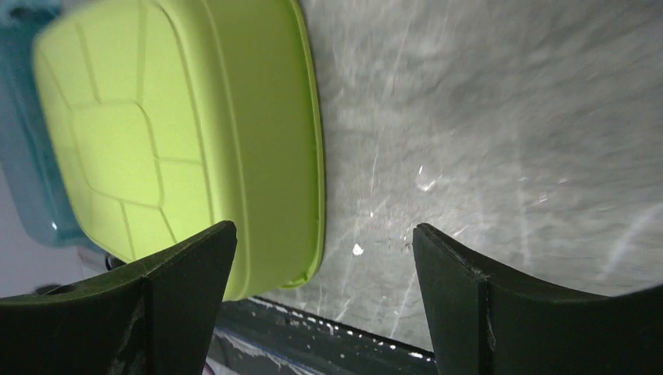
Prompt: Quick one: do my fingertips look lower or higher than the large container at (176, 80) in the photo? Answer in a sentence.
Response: In the photo, the fingertips appear lower than the large container at (176, 80).

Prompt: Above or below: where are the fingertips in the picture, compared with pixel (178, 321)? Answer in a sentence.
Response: In the picture, the fingertips are above pixel (178, 321).

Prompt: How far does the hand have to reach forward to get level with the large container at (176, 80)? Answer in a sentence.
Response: Only counting the approach direction, the large container at (176, 80) is forward of the fingertip plane by 104 mm.

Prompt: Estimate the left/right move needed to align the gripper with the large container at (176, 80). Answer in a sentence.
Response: The lateral offset of the large container at (176, 80) from the gripper fingertips is 95 mm left.

